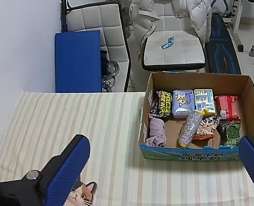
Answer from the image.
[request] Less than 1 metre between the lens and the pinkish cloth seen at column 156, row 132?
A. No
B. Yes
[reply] B
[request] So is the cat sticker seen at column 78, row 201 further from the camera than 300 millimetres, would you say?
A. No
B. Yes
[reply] B
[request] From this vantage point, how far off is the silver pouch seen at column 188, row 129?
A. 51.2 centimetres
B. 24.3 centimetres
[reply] A
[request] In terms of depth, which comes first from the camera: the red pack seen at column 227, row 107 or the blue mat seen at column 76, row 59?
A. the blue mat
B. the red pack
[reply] B
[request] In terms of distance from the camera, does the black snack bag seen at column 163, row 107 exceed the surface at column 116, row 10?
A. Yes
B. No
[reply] B
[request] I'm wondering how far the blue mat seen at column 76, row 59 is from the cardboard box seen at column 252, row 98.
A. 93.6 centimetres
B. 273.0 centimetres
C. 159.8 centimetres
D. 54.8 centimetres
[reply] A
